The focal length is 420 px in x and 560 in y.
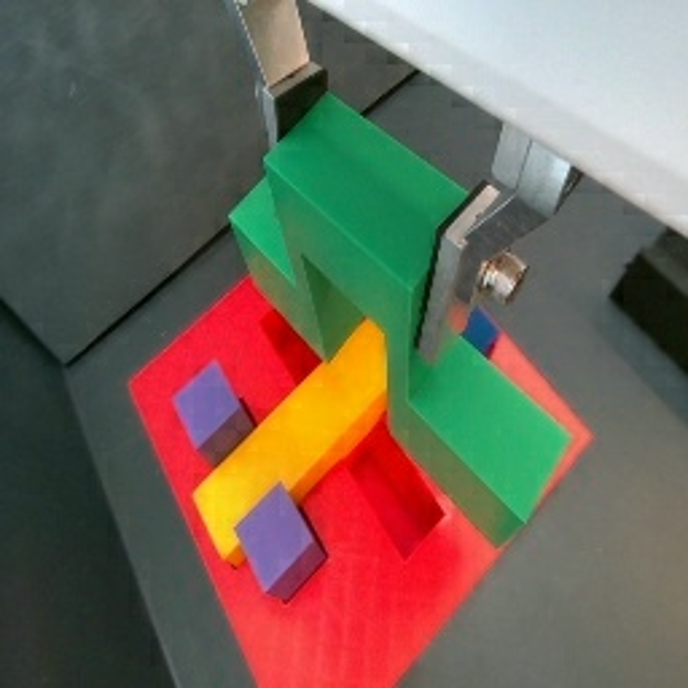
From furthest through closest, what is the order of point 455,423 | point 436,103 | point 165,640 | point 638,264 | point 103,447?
point 436,103 → point 103,447 → point 638,264 → point 165,640 → point 455,423

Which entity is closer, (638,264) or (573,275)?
(638,264)

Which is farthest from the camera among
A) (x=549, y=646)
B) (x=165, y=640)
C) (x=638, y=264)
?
(x=638, y=264)

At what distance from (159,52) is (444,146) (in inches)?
11.02

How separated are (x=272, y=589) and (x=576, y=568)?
216mm

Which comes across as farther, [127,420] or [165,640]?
[127,420]

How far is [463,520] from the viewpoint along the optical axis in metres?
0.257

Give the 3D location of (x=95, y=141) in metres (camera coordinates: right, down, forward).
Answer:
(-0.209, -0.134, 0.361)

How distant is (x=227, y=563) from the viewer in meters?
0.261

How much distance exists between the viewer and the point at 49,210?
1.172 ft

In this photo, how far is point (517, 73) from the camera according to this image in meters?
0.063

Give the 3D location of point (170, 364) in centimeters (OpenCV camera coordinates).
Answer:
(-12.4, 1.0, 31.4)

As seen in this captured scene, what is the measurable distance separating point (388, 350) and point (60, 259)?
0.342 meters

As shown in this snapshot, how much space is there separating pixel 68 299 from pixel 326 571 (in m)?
0.294

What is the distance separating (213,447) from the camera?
24.4 cm

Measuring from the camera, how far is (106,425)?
362 millimetres

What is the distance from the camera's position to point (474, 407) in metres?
0.163

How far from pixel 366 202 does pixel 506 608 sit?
251 millimetres

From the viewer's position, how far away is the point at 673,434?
31.4cm

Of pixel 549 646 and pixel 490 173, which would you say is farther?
pixel 490 173

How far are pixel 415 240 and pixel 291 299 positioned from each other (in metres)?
0.102

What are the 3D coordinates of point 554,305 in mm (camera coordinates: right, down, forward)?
(189, -27, 361)

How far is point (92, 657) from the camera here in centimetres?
25.3
